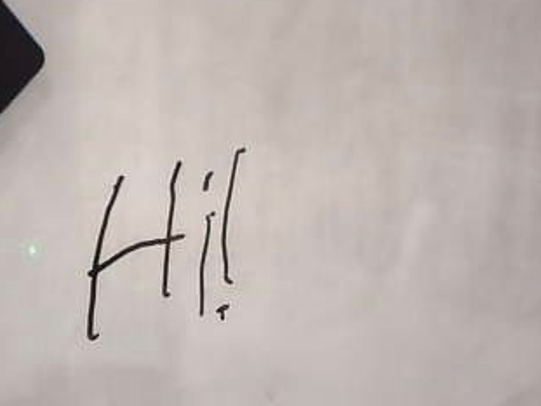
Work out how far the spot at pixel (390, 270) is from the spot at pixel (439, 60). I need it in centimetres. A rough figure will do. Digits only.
14
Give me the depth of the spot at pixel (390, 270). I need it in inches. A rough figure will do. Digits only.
21
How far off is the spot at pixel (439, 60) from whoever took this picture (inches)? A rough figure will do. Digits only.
21
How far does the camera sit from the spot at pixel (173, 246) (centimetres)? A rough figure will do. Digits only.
40
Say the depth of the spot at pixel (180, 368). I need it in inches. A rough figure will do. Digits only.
16
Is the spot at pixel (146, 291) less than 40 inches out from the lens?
Yes
